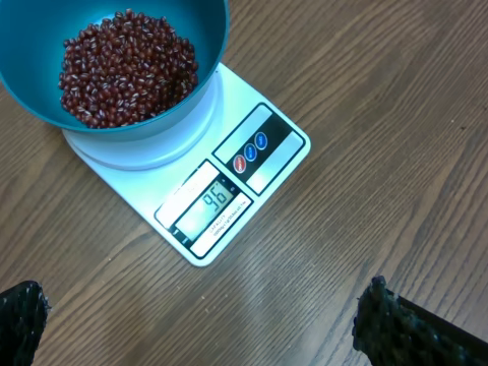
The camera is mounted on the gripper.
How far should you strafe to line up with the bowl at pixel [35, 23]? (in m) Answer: 0.137 m to the left
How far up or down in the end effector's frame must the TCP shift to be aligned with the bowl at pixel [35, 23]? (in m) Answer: 0.072 m up
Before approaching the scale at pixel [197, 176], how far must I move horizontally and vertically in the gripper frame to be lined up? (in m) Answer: 0.008 m to the left, then 0.046 m down
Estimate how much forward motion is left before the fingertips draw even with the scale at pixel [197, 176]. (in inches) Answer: 7.3 in
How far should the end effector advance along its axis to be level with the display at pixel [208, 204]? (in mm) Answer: 172 mm
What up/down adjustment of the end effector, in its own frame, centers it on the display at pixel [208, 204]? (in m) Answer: 0.066 m down
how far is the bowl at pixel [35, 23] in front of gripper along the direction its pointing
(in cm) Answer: 22.0 cm
